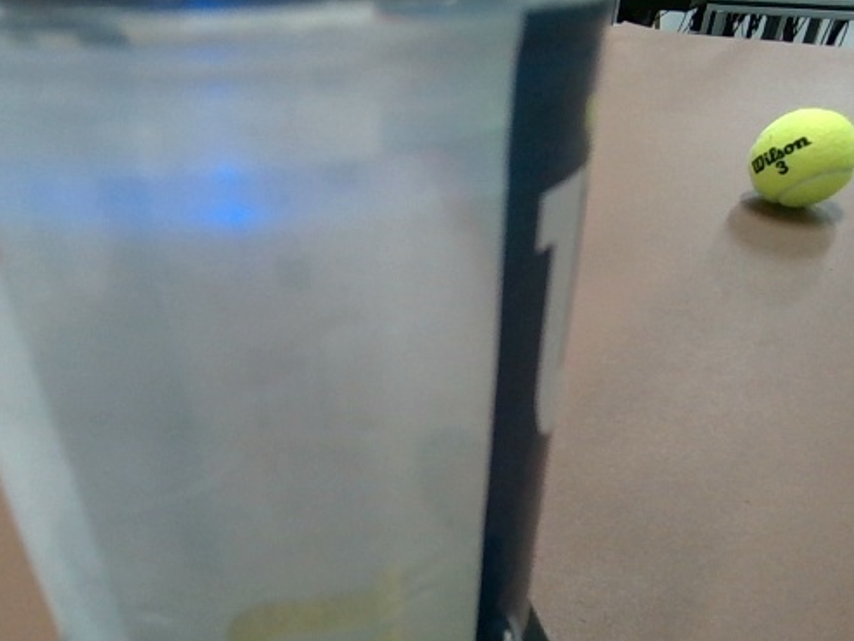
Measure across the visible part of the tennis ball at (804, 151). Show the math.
Real size ~ 6.7 cm
Edges: (804, 110), (804, 205)
Apparent size = 205 - 110 = 95 px
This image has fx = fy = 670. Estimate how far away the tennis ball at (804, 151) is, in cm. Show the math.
Depth = focal length * real size / apparent size = 670 * 6.7 / 95 = 47.3 cm
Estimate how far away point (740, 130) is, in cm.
65.1
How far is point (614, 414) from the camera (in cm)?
32.5
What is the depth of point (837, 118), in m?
0.468
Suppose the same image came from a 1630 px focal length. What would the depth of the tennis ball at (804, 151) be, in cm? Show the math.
Depth = focal length * real size / apparent size = 1630 * 6.7 / 95 = 115.0 cm
